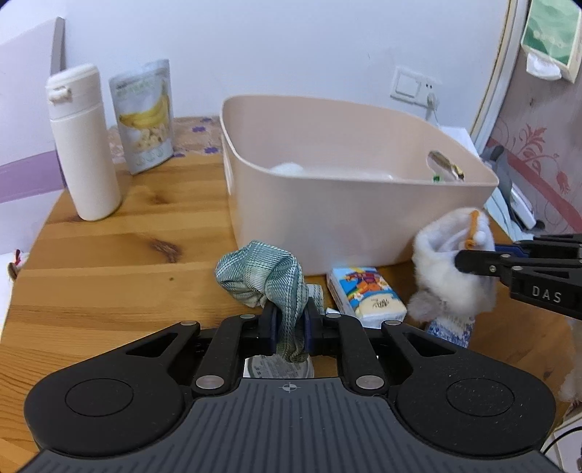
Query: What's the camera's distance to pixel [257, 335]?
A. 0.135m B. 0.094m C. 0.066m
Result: B
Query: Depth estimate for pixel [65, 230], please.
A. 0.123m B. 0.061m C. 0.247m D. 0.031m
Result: C
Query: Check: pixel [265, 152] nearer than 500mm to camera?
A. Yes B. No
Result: A
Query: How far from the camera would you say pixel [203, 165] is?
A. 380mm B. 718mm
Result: A
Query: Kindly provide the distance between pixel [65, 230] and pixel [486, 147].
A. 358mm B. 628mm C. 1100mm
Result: C
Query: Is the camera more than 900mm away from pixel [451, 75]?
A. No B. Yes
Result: A
